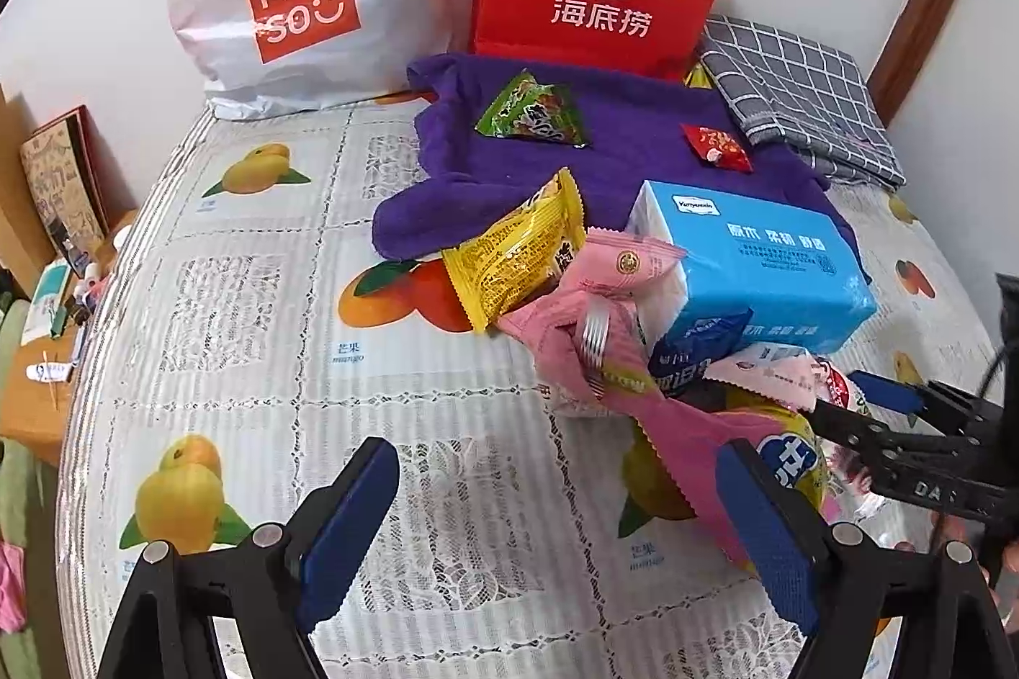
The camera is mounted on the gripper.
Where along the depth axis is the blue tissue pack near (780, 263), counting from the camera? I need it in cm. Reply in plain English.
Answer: The blue tissue pack near (780, 263) appears at a camera distance of 22.4 cm.
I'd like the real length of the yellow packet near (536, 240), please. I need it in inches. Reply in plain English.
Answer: The longest visible dimension of the yellow packet near (536, 240) is 3.1 in.
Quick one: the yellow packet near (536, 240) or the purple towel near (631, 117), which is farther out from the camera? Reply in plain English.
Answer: Of the purple towel near (631, 117) and the yellow packet near (536, 240), the more distant from the viewpoint is the purple towel.
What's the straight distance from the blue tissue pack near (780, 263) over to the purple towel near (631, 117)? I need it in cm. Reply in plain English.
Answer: A straight line from the blue tissue pack near (780, 263) to the purple towel near (631, 117) would be 24.2 cm long.
